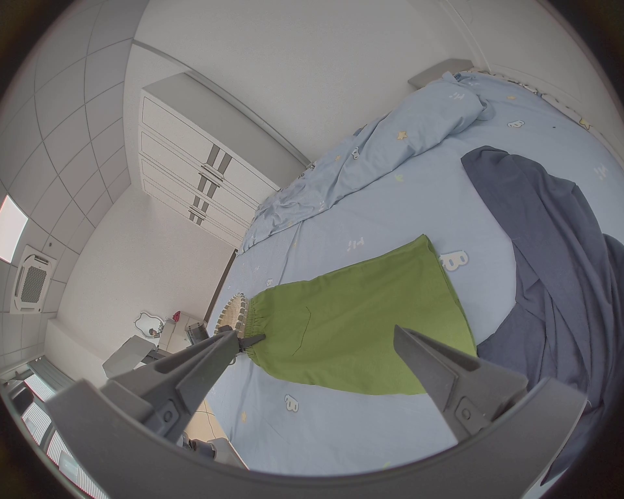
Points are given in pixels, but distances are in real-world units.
As the crow flies, pixel (214, 265) to pixel (457, 188) is 387.1cm.
Between pixel (219, 308) and pixel (317, 329), the nearer to the camera turns out to be pixel (317, 329).
The camera is separated from pixel (329, 158) by 72.1cm.
Pixel (181, 187) lies at roughly 153.2cm from the camera.
